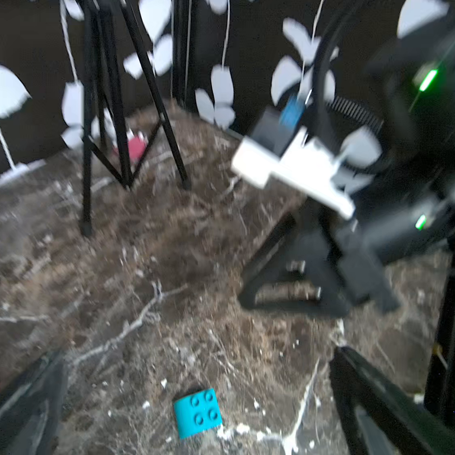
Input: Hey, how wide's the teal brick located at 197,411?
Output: 4.9 cm.
